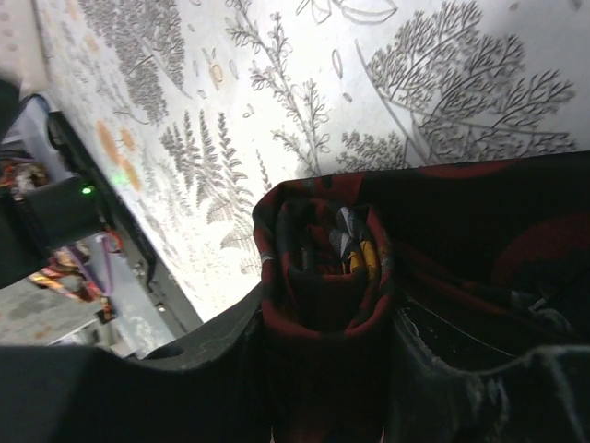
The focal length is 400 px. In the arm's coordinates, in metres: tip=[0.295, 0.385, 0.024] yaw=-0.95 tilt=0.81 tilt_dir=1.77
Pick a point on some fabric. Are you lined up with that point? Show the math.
Fabric: at (227, 97)
Spot straight below the gripper: (364, 252)
Error right in the image ≈ -0.085 m
Error up in the image ≈ 0.046 m
Image right, in the arm's axes = (cos(yaw), sin(yaw)) = (cos(-0.95), sin(-0.95)) = (0.582, -0.813)
Image up, in the arm's axes = (-sin(yaw), cos(yaw)) = (0.813, 0.582)
Move = error right * image right + error up * image up = -0.085 * (0.582, -0.813) + 0.046 * (0.813, 0.582) = (-0.012, 0.096) m
Target = tip + move = (0.295, 0.385) + (-0.012, 0.096) = (0.283, 0.481) m
Length of the move = sqrt((-0.012)^2 + 0.096^2) = 0.097 m
Lined up (within 0.02 m)? 0.097 >= 0.02, so no
